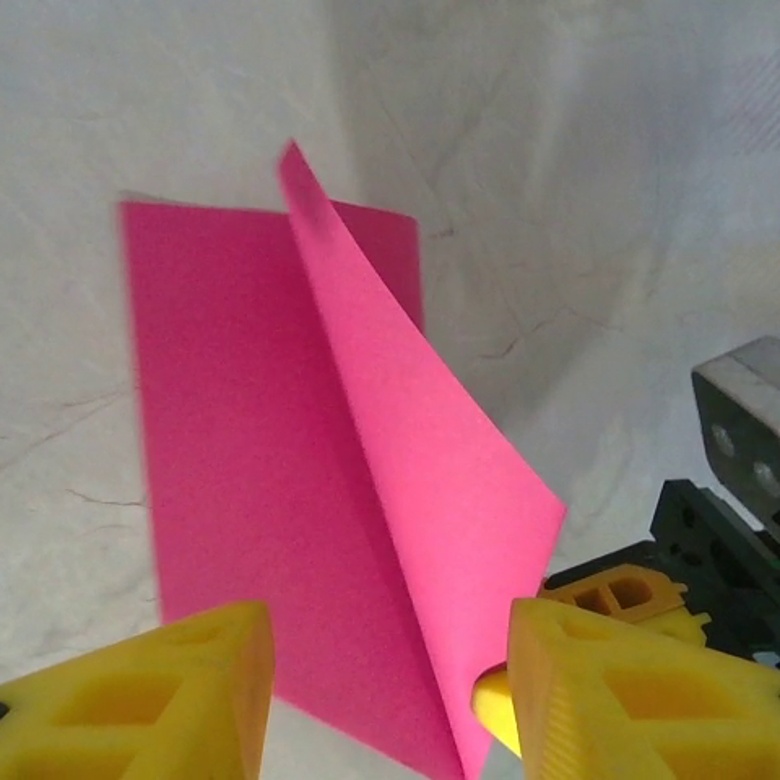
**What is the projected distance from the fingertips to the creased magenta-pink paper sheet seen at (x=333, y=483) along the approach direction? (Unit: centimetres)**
8.1

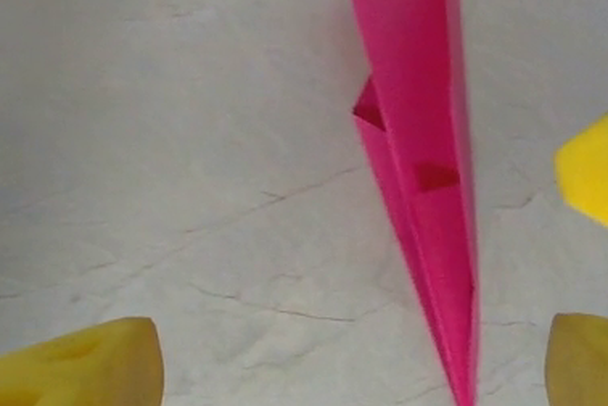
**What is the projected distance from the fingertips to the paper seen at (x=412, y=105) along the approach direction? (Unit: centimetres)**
17.6

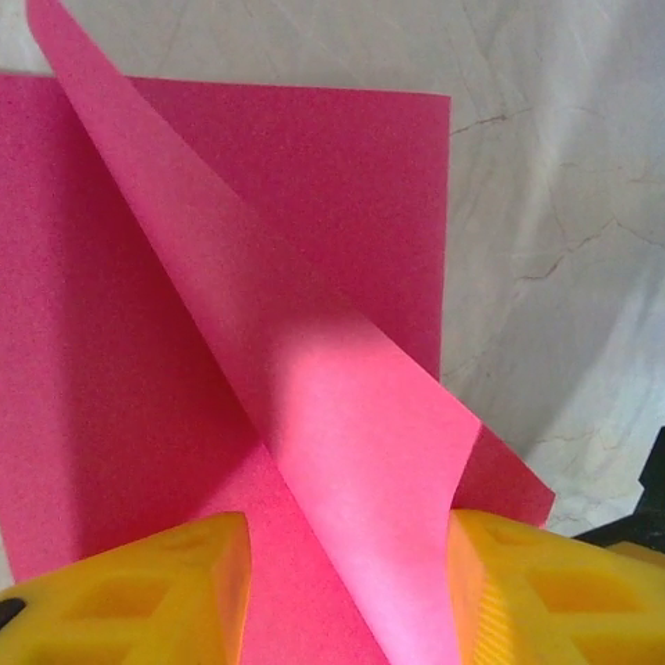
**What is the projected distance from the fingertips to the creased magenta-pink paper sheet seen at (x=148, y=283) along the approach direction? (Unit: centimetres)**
0.9

